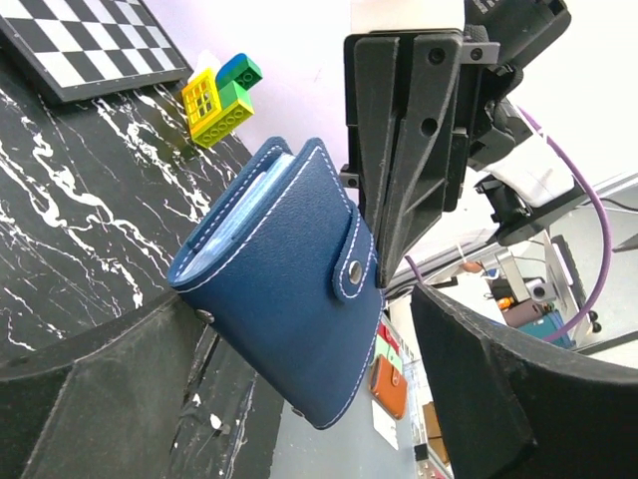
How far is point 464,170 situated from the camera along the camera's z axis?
23.0 centimetres

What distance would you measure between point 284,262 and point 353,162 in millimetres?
144

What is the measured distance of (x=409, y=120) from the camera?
0.635ft

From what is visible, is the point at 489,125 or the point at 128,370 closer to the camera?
the point at 128,370

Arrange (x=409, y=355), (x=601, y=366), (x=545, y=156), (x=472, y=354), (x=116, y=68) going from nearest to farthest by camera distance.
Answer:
(x=601, y=366)
(x=472, y=354)
(x=545, y=156)
(x=116, y=68)
(x=409, y=355)

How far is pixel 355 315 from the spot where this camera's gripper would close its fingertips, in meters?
0.032

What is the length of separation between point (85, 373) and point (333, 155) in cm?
70.8

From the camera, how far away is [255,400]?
1.429 ft

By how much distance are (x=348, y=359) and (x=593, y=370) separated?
0.110m

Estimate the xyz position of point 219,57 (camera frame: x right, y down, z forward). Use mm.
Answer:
(-160, -323, 676)

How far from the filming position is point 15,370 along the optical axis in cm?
6.3

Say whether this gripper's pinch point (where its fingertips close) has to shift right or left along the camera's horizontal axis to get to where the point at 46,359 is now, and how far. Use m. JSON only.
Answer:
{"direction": "left", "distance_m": 0.048}

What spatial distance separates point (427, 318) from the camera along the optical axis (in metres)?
0.126

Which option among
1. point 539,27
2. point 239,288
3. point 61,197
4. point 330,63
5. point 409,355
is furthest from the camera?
point 409,355

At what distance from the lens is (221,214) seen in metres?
0.129

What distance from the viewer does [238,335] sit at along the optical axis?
12.2 cm

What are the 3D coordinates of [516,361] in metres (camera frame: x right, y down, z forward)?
(0.040, 0.023, 0.075)

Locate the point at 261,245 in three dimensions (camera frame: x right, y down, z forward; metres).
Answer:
(-0.015, 0.001, 0.121)

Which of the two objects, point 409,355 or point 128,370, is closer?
point 128,370

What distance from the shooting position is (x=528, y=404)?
69mm

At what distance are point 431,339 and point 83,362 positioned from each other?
0.095 m

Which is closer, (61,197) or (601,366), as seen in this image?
(601,366)

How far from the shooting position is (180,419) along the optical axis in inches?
13.65

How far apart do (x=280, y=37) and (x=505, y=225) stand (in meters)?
0.467

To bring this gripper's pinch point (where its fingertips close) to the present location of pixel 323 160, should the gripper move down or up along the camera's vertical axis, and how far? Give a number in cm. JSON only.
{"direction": "up", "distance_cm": 4.8}

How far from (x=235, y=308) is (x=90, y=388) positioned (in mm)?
49

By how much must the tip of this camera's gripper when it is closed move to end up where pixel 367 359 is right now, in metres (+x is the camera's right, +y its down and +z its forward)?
(0.028, 0.036, 0.033)
